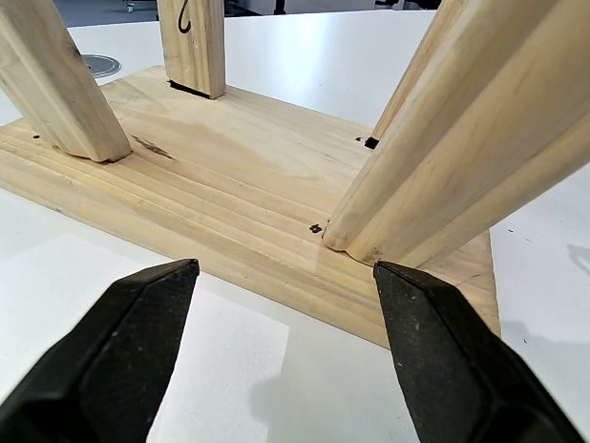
| depth at the point at [402, 279] | 8.0 centimetres |
| measured depth of the point at [523, 318] | 14.0 centimetres |
| depth order the point at [470, 94] vs the point at [308, 117] - farther | the point at [308, 117] |
